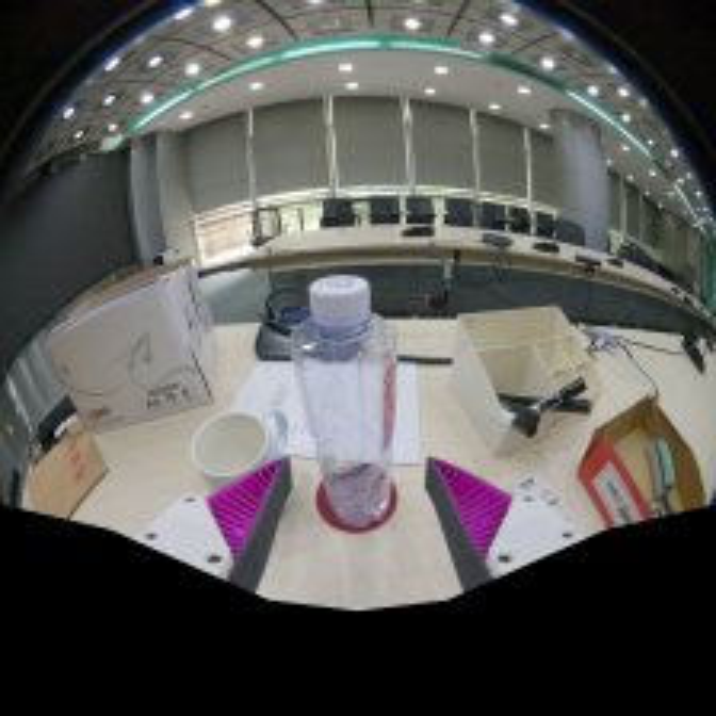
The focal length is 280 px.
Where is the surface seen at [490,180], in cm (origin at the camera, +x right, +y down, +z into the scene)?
(257.9, -346.8, 422.2)

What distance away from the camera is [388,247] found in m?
1.48

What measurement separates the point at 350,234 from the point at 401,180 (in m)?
3.37

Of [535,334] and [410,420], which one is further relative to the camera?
[535,334]

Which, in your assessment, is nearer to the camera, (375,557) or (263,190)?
(375,557)

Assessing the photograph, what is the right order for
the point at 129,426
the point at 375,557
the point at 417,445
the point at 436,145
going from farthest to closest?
the point at 436,145, the point at 129,426, the point at 417,445, the point at 375,557

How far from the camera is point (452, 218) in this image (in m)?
3.95

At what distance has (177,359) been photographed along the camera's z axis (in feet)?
1.17

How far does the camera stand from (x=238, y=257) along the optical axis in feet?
14.89

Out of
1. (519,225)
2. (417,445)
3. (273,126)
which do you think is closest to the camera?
(417,445)

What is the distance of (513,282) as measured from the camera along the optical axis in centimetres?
185.4

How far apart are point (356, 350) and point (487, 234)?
1789mm

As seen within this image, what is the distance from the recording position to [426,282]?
6.297 feet

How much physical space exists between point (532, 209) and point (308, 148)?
15.404ft

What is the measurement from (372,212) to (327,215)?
0.72 meters

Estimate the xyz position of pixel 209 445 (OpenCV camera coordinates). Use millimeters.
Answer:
(-157, 93, 250)

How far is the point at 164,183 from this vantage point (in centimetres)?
286.5

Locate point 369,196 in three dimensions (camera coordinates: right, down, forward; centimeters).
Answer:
(16.4, -279.8, 431.9)

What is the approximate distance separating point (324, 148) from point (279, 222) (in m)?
1.54

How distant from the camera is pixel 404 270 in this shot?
1.85 metres

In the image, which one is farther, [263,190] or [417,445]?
[263,190]

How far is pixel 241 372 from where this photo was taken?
0.49m

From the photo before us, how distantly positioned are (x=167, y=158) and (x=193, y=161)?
0.74 metres
